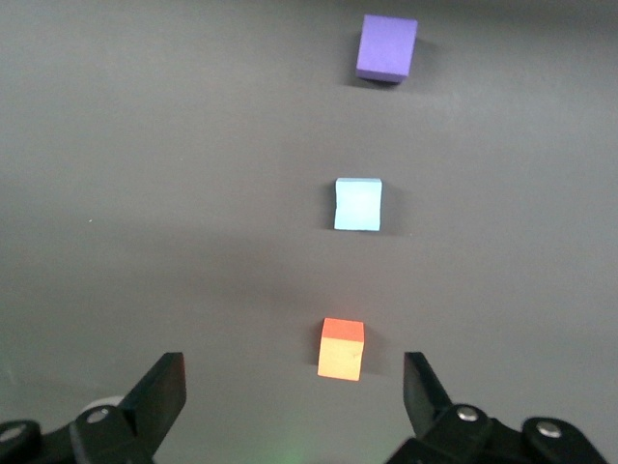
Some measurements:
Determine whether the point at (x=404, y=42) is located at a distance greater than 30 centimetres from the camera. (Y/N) Y
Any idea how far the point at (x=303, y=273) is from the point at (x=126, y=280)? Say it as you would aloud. twenty-nine centimetres
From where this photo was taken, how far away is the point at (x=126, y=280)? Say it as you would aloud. sixty-one centimetres
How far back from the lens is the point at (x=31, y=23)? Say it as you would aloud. fifty-four centimetres
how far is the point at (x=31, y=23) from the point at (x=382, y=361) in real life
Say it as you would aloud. seventy-three centimetres
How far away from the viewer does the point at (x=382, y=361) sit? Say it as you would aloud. fifty-nine centimetres
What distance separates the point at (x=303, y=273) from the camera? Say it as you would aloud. fifty-eight centimetres
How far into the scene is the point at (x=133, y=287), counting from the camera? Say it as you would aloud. sixty-one centimetres
